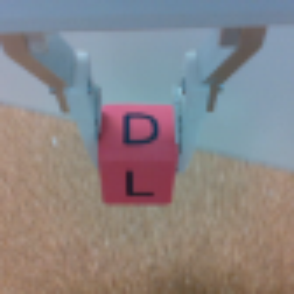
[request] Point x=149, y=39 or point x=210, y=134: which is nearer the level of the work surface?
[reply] point x=210, y=134
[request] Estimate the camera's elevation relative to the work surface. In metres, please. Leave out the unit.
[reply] 0.256
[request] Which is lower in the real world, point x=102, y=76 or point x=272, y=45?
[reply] point x=102, y=76
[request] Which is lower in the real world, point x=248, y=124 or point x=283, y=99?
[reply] point x=248, y=124
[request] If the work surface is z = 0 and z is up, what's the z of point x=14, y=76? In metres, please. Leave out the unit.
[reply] 0.030
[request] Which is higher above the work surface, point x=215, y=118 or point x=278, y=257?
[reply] point x=215, y=118
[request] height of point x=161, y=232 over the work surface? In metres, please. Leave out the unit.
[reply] 0.000
